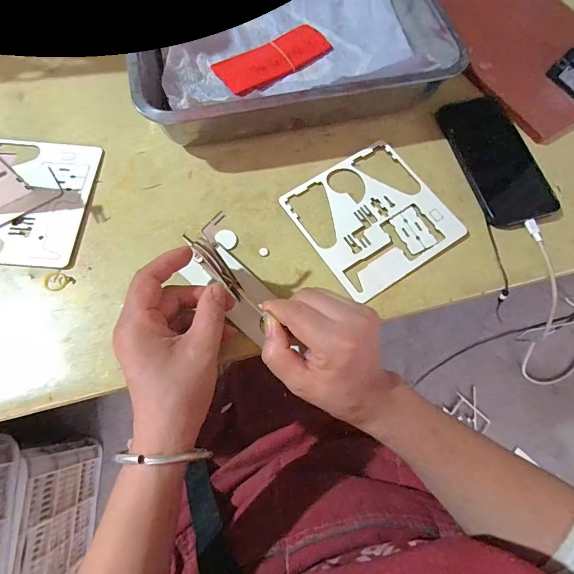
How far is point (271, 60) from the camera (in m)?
0.428
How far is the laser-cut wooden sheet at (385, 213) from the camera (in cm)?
37.4
